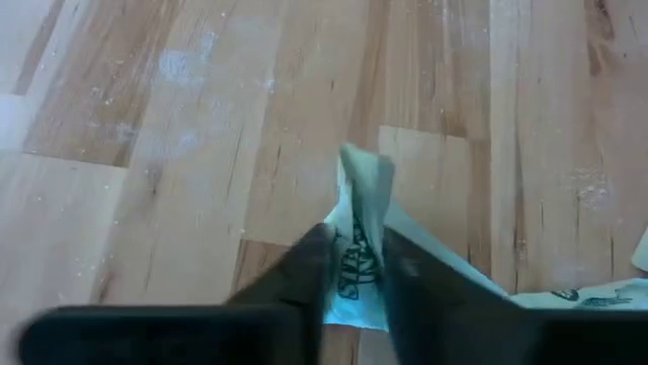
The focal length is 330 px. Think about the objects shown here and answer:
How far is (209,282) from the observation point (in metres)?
0.106

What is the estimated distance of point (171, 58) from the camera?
0.127 m

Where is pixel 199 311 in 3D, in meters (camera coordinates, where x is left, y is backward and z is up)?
(0.014, -0.035, -0.014)

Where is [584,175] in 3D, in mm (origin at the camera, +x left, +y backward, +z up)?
(-100, -125, 4)

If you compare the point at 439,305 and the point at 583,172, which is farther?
the point at 583,172

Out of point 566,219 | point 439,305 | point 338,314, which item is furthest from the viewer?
point 566,219

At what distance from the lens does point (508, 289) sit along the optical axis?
0.368ft

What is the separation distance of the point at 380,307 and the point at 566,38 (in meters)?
0.142

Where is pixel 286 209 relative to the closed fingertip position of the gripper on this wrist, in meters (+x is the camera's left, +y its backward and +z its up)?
(0.024, -0.005, 0.011)

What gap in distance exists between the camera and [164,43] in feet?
0.421

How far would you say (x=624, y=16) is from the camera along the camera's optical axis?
147mm

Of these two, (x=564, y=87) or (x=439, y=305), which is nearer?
(x=439, y=305)

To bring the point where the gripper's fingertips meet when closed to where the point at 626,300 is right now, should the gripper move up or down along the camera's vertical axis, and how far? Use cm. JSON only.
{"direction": "down", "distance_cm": 1.9}

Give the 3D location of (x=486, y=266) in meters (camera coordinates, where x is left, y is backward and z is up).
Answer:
(-0.056, -0.114, -0.028)

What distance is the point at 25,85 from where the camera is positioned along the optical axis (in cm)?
12.0

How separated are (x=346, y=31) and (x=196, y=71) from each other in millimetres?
62

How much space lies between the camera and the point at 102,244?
0.107 m

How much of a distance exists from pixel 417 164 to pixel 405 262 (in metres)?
0.051

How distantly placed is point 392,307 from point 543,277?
6.2 centimetres

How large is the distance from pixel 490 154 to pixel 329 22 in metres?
0.084

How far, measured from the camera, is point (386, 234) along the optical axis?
10.0cm

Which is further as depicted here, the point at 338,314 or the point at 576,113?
the point at 576,113

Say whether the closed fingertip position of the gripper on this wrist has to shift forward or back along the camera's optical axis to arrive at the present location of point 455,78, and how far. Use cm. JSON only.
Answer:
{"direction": "forward", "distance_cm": 2.4}

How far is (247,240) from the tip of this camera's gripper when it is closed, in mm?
37

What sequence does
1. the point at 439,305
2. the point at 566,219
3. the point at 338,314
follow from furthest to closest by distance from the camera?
the point at 566,219
the point at 338,314
the point at 439,305

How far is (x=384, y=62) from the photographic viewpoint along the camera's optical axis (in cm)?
13.3

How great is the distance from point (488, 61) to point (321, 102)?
0.241 ft
